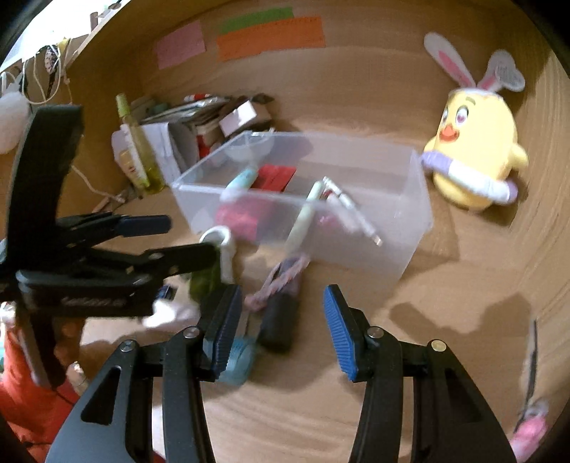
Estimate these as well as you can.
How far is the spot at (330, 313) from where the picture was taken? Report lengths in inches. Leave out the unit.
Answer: 4.1
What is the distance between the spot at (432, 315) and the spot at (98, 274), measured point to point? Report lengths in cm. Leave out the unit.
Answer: 24.1
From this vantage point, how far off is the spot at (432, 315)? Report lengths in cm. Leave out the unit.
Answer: 15.3
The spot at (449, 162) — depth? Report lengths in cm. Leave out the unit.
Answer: 19.3
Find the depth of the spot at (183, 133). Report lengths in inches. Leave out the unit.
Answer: 12.8
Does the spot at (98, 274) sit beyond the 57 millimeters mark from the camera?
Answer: Yes.
